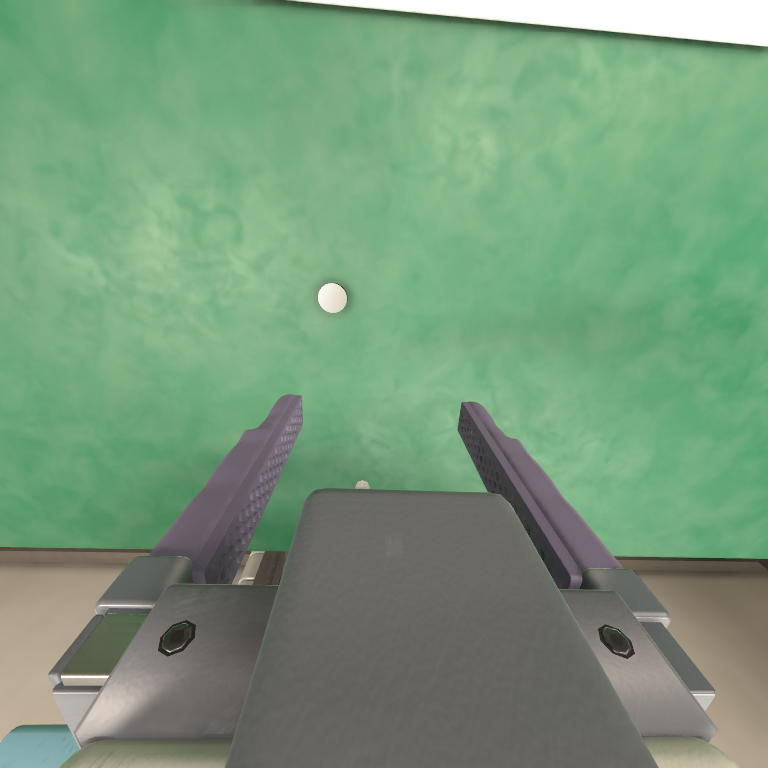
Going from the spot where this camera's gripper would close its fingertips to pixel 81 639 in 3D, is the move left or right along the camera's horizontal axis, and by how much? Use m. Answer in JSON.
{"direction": "left", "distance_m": 0.050}

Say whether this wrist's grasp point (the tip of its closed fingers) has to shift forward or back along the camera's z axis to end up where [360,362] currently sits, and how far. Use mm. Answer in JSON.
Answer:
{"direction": "forward", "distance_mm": 204}

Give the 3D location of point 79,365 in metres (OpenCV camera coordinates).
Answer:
(-0.343, -0.021, 0.364)

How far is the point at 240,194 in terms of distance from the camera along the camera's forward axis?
30.9 centimetres

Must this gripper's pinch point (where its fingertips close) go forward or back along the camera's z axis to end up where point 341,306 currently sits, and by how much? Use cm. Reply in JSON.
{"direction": "forward", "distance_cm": 17.1}

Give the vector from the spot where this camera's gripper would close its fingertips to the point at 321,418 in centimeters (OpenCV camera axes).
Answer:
(-7.6, 2.7, 22.9)

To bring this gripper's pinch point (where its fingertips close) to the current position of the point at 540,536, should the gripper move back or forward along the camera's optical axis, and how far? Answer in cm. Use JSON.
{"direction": "back", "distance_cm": 8.1}

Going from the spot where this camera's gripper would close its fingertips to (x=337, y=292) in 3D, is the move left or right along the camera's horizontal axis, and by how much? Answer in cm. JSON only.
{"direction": "left", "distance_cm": 4.7}

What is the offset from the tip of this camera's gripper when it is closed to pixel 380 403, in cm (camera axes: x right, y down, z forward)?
(-0.3, 0.9, 22.4)

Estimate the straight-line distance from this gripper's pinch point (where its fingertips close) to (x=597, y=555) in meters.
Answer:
0.11

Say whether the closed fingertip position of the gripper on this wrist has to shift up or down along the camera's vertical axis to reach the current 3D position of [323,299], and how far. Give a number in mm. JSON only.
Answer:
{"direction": "up", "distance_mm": 103}

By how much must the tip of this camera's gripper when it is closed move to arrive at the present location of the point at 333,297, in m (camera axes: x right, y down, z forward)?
(-0.051, -0.105, 0.168)

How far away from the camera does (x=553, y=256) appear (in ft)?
1.11

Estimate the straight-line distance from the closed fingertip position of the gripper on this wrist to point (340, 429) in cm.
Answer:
24.4

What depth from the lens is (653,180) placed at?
1.034ft

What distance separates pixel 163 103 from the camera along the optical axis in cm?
28.2

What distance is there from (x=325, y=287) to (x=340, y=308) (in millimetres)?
26

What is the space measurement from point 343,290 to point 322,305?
1.07 inches

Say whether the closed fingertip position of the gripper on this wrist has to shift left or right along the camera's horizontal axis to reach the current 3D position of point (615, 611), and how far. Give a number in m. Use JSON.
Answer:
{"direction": "right", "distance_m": 0.041}

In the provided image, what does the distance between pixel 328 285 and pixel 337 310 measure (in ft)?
0.09
